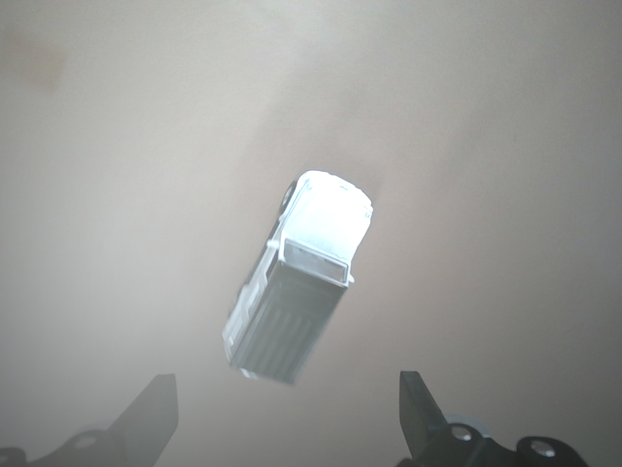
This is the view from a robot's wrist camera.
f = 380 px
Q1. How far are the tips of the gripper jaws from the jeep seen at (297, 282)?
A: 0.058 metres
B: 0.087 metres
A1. A

